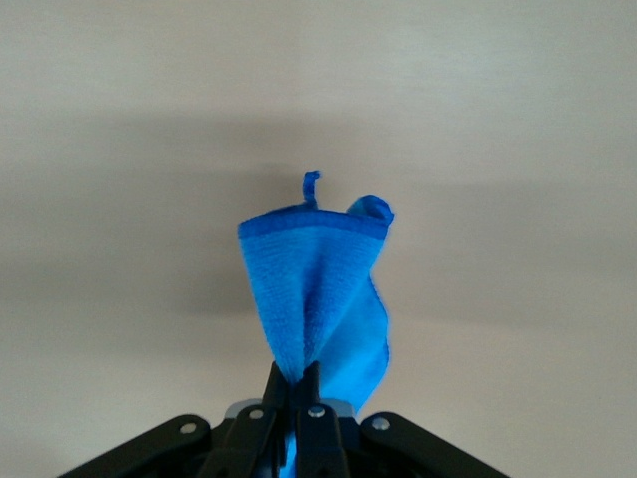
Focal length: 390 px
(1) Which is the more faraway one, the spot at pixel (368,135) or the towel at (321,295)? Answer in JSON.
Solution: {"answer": "spot at pixel (368,135)"}
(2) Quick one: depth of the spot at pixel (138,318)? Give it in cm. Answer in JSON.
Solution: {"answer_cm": 44.2}
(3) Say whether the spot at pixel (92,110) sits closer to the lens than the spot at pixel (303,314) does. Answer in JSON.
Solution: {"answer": false}
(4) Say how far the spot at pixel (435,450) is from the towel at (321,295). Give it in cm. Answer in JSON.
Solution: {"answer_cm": 8.6}
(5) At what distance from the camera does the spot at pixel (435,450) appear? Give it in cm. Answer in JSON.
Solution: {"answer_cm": 9.6}
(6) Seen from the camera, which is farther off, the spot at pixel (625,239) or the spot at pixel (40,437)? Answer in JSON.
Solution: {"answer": "spot at pixel (40,437)"}
